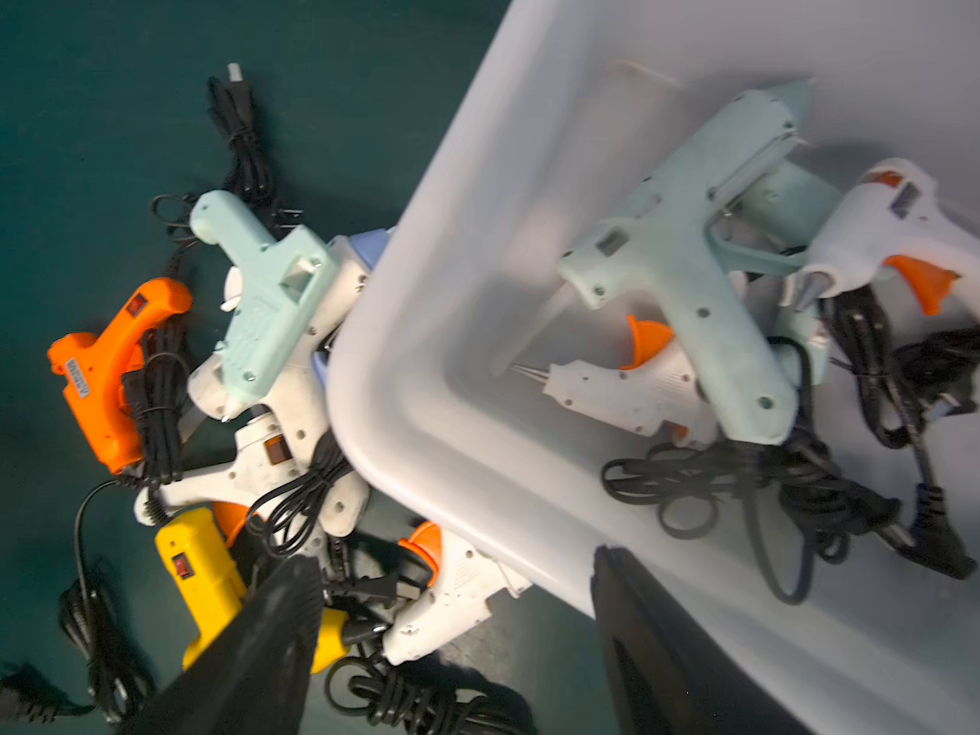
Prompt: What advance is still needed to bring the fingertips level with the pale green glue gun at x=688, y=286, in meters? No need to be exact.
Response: about 0.15 meters

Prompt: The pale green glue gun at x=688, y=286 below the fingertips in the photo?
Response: no

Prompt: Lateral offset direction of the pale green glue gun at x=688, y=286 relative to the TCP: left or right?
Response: right

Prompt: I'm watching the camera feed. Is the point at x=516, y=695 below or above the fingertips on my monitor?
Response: below

